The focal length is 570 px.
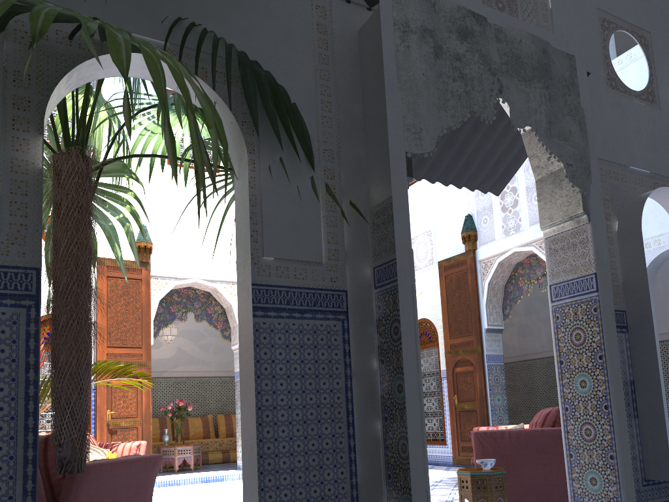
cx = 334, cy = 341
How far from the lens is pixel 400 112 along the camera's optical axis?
2.24 m

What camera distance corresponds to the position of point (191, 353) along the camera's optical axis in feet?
29.6

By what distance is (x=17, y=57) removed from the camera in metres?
1.86

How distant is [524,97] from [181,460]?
5.98 meters

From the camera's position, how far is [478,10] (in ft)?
8.35

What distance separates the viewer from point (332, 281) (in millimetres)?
2319

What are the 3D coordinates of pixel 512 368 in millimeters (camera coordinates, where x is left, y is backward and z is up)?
(-2863, -9203, -432)

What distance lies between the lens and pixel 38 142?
1852mm

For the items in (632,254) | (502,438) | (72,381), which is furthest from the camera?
(502,438)

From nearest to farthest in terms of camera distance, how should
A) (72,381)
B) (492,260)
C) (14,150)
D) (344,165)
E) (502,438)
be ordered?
(14,150)
(72,381)
(344,165)
(502,438)
(492,260)

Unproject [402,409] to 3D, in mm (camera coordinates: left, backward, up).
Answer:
(-263, -2223, -264)

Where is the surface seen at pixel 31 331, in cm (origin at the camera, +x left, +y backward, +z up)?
(93, -177, 3)

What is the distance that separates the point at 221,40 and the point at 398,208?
37.4 inches

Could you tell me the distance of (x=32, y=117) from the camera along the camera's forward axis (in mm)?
1853

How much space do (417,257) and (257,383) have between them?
19.3 ft

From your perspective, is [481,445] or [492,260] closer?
[481,445]

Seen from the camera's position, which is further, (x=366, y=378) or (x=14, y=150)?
(x=366, y=378)

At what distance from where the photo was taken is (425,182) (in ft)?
24.8

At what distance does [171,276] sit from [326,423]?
4.96 metres

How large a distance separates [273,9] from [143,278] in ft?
15.0

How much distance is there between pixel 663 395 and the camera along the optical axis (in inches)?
192

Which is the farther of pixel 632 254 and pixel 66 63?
pixel 632 254

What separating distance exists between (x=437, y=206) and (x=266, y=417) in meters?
5.84
